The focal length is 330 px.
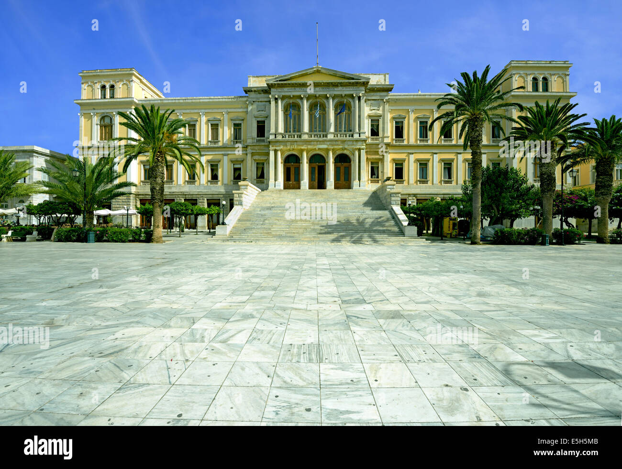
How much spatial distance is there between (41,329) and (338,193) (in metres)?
31.4

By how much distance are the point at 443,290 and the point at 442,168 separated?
38.9 m

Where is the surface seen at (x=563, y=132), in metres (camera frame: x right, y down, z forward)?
(18.64, -7.56, 24.70)

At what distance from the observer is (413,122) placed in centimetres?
4288

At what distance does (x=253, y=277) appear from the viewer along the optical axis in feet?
30.7

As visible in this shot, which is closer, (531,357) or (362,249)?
(531,357)

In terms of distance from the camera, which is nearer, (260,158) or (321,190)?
(321,190)

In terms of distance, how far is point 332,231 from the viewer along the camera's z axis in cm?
2495

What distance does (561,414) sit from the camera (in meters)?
2.72

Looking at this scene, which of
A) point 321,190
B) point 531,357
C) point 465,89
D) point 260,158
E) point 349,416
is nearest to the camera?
point 349,416

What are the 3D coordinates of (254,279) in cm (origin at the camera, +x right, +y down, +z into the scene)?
(-154, 122, 905)

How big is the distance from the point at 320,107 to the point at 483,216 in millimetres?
23176

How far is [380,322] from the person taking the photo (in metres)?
5.26

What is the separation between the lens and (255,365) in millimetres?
3664

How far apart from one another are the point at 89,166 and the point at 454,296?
2762 centimetres

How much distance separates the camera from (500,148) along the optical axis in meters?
42.1

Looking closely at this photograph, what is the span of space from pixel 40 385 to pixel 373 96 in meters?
44.1

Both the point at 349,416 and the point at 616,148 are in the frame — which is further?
the point at 616,148

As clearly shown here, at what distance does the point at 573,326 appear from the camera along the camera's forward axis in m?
5.00

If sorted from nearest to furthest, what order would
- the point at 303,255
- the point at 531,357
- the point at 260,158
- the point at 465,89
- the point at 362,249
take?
the point at 531,357
the point at 303,255
the point at 362,249
the point at 465,89
the point at 260,158

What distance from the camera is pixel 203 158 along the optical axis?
143 feet

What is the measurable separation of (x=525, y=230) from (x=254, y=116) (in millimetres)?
33066

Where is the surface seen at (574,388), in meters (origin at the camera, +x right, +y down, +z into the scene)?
(2.49, 1.46, 3.16)
